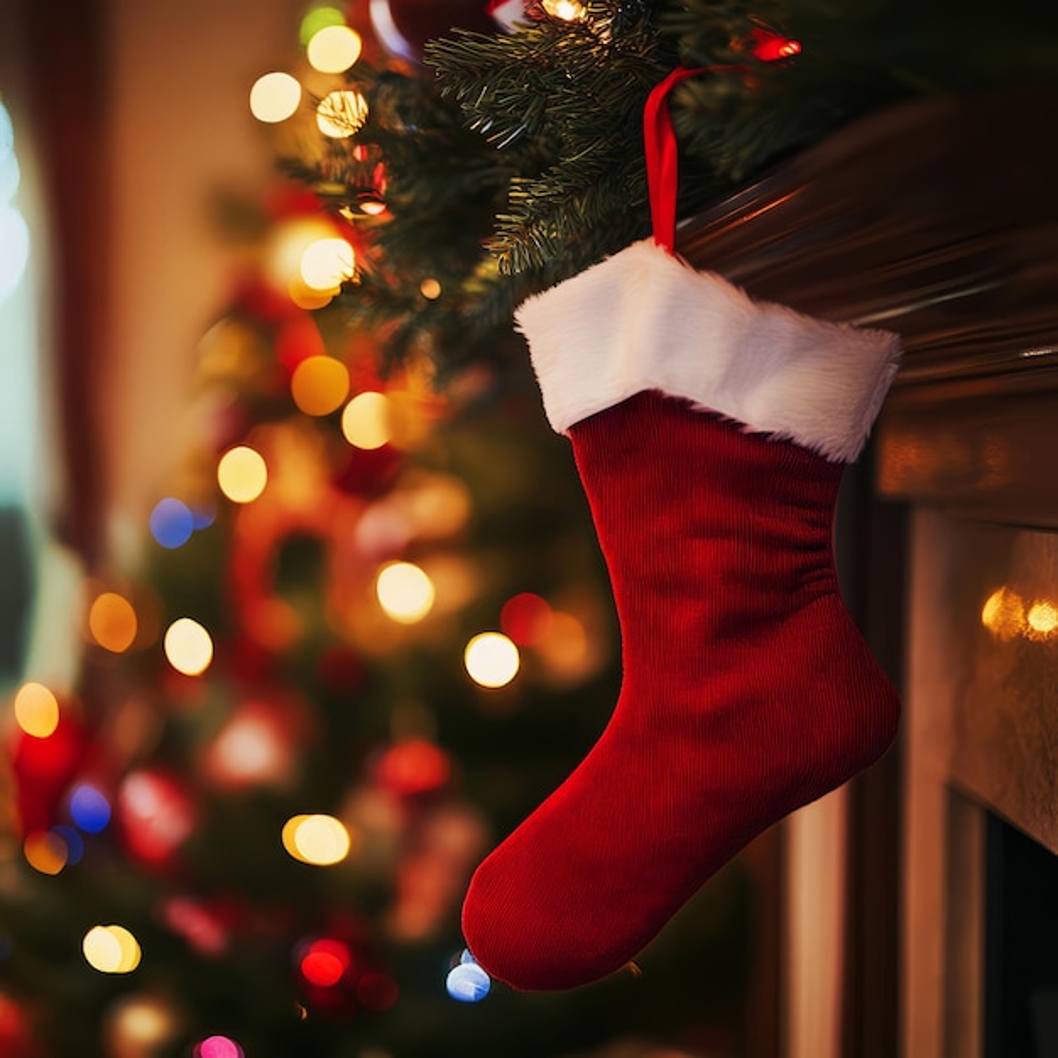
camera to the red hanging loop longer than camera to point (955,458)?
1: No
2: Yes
1
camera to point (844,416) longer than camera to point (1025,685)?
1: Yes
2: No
2
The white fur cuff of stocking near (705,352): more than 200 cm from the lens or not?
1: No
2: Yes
1
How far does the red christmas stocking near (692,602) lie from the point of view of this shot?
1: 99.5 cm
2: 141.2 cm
1
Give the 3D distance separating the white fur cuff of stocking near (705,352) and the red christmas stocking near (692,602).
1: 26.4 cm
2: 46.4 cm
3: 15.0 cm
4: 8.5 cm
3
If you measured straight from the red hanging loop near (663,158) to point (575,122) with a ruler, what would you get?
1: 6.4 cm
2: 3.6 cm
1
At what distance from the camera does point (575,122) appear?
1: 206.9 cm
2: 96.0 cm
2
